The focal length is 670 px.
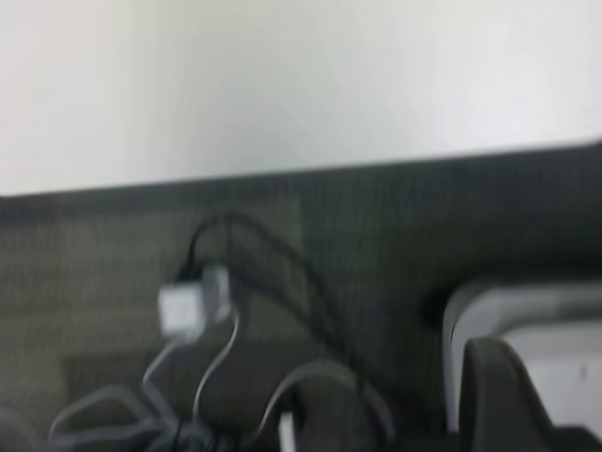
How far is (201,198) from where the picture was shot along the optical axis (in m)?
1.364

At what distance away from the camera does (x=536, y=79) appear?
0.405 metres

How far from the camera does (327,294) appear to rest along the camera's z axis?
1363 mm

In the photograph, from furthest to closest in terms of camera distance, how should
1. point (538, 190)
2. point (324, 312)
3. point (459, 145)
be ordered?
point (324, 312) → point (538, 190) → point (459, 145)

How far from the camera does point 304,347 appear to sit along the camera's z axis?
1.390 metres

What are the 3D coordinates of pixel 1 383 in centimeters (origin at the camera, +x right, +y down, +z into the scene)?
(-65.3, 34.6, 149.6)

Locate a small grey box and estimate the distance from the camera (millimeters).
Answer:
[193,305], 1288 millimeters

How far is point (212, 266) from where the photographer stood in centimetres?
138.6

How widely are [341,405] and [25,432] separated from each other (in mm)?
704

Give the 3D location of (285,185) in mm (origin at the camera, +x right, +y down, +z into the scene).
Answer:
(-32, -82, 1340)

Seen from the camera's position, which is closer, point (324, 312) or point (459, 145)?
point (459, 145)

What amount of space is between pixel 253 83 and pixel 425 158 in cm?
11.8

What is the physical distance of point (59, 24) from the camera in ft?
1.421

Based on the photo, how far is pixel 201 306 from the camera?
1.292 meters

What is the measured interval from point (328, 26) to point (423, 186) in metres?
0.903

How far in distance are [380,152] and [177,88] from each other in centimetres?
13.5

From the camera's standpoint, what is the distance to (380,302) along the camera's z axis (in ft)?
4.427

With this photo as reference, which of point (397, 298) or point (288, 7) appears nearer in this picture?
point (288, 7)
